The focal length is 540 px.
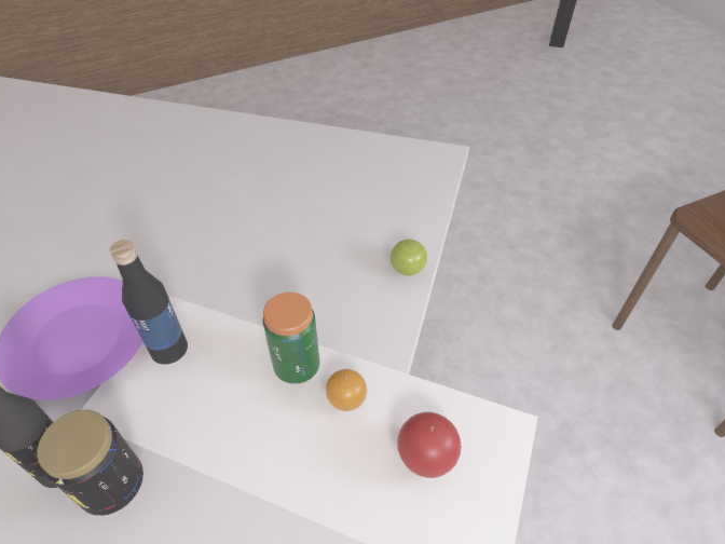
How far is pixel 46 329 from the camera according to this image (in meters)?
0.871

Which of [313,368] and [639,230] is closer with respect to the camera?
[313,368]

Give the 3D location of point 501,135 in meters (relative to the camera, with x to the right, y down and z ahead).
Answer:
(0.606, -0.599, 2.406)

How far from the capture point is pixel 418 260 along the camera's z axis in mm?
917

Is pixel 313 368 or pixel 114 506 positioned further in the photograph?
pixel 313 368

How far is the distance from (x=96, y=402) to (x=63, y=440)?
18.5cm

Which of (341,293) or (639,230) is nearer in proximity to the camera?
(341,293)

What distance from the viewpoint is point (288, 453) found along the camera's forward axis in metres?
0.738

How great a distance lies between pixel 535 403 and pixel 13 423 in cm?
130.3

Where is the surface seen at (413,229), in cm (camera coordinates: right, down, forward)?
(9.7, -8.1, 103.7)

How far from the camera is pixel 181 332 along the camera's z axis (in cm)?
82.6

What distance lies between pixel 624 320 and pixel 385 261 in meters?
1.023

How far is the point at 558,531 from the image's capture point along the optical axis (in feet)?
4.301

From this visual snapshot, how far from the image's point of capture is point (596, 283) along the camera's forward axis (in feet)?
6.012

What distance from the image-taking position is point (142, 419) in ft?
2.526

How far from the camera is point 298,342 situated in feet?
2.393

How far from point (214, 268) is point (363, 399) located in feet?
1.281
